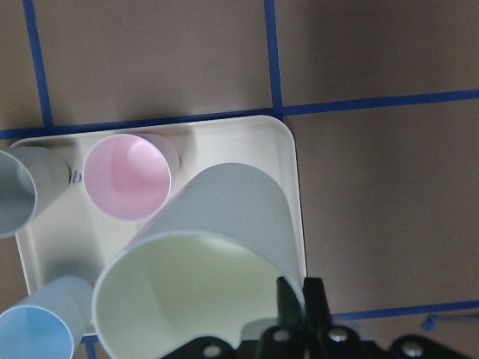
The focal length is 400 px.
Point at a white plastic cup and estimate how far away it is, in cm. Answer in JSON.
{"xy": [199, 271], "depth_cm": 19.8}
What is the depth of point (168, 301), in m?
0.180
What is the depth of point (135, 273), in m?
0.169
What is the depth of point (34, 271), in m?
0.452
